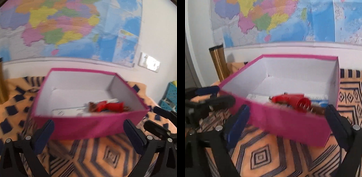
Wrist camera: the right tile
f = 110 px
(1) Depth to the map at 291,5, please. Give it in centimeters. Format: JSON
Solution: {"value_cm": 30.1}
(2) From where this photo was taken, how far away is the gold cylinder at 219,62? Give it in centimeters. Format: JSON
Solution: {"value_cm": 50.7}
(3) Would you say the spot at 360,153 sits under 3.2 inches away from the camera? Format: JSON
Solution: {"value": true}
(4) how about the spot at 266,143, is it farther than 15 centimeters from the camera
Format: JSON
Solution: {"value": true}
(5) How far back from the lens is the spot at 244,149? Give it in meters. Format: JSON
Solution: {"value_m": 0.221}
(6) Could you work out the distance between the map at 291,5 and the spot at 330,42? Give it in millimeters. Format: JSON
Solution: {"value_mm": 200}
